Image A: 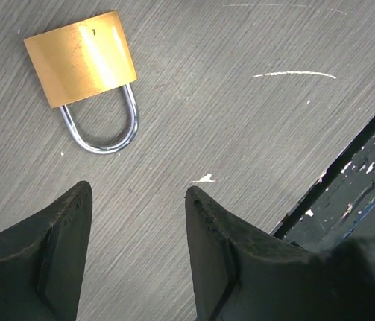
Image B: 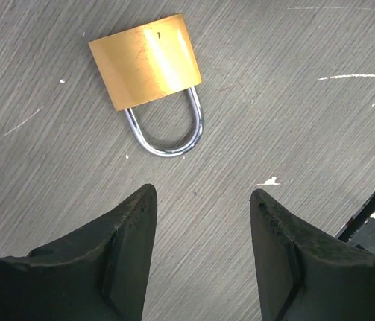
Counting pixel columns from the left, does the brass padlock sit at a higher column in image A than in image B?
no
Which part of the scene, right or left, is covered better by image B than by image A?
left
